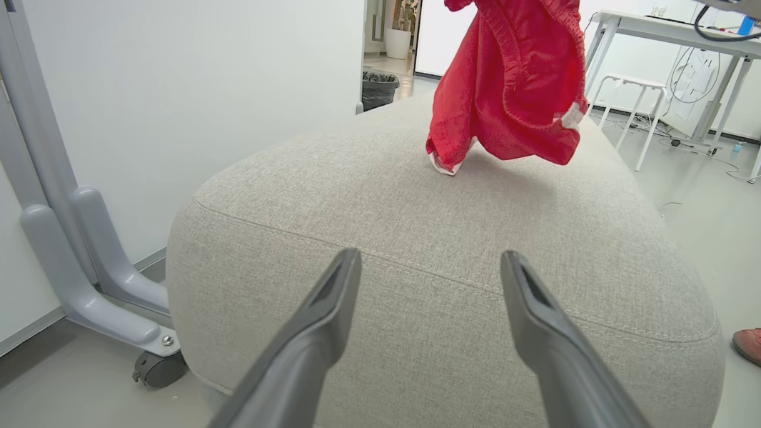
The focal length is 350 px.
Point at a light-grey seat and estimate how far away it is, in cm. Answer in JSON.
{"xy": [448, 211], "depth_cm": 32.6}
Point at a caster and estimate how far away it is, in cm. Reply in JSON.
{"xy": [160, 370], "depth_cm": 48.9}
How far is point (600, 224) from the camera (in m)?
0.338
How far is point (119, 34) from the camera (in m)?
0.486
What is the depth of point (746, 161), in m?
2.913
